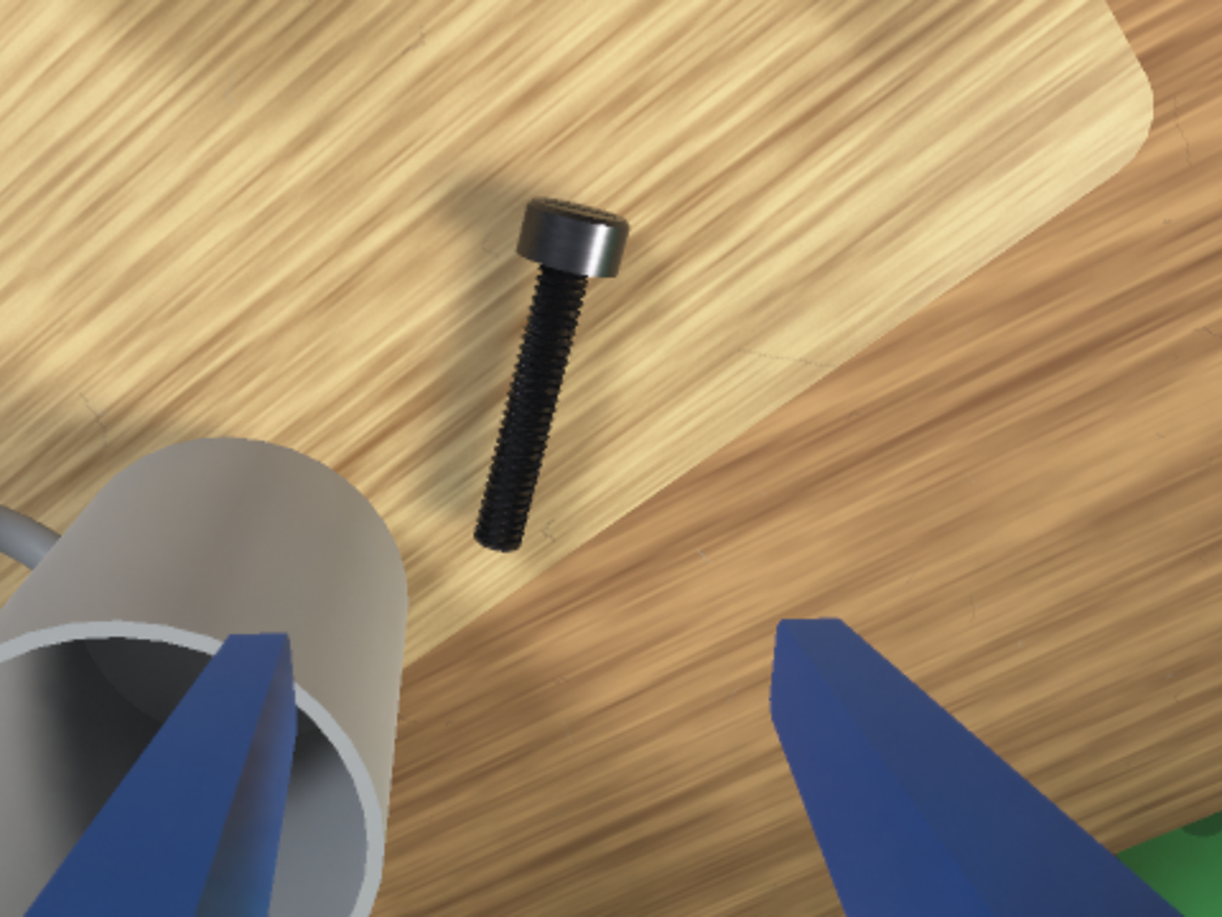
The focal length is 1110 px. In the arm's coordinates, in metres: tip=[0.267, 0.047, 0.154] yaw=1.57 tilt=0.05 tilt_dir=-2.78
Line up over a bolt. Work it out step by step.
Bolt: pixel (546, 352)
Where the gripper would land: (502, 404)
Offset right in the picture ≈ 0.009 m
Offset up in the picture ≈ 0.017 m
Picture right, in the arm's axes = (cos(yaw), sin(yaw)) = (cos(1.57), sin(1.57)) = (0.001, 1.000)
Picture up, in the arm's axes = (-sin(yaw), cos(yaw)) = (-1.000, 0.001)
Move = offset right × picture right + offset up × picture up = 0.009 × (0.001, 1.000) + 0.017 × (-1.000, 0.001) = (-0.017, 0.009) m
New position = tip + move = (0.267, 0.047) + (-0.017, 0.009) = (0.250, 0.056) m
Distance to move = √((-0.017)² + 0.009²) = 0.019 m
Lined up already (within 0.02 m)? 0.019 < 0.02, so yes
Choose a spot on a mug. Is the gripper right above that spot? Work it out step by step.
Mug: pixel (98, 704)
Where the gripper would land: (502, 404)
Offset right in the picture ≈ -0.102 m
Offset up in the picture ≈ -0.071 m
Picture right, in the arm's axes = (cos(yaw), sin(yaw)) = (cos(1.57), sin(1.57)) = (0.001, 1.000)
Picture up, in the arm's axes = (-sin(yaw), cos(yaw)) = (-1.000, 0.001)
Move = offset right × picture right + offset up × picture up = -0.102 × (0.001, 1.000) + (-0.071) × (-1.000, 0.001) = (0.071, -0.102) m
New position = tip + move = (0.267, 0.047) + (0.071, -0.102) = (0.338, -0.055) m
Distance to move = √(0.071² + (-0.102)²) = 0.124 m
Lined up (within 0.02 m)? 0.124 ≥ 0.02, so no
